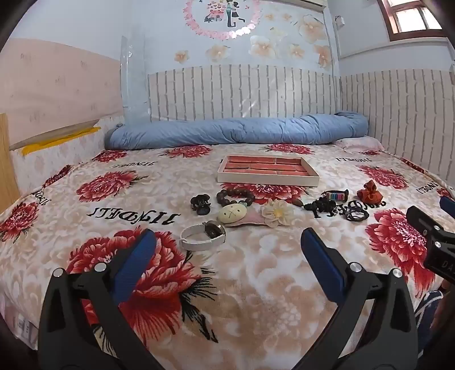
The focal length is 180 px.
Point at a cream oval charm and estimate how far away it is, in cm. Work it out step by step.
Pixel: (230, 213)
Endpoints: (218, 216), (246, 210)
Size in the image = sqrt((246 - 218)**2 + (216 - 210)**2) = 29 px
Physical size ~ 6.0 cm
Depth = focal length * physical size / size in the image = 180 * 6.0 / 29 = 37.2 cm
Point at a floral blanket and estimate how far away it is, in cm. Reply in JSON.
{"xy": [241, 285], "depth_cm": 21.4}
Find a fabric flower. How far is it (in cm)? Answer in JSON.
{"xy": [277, 212], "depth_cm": 35.3}
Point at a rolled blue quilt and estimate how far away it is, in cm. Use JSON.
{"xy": [236, 132], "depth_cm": 108.7}
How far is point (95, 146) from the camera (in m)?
0.967
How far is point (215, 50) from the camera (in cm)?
121.5
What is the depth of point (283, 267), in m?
0.233
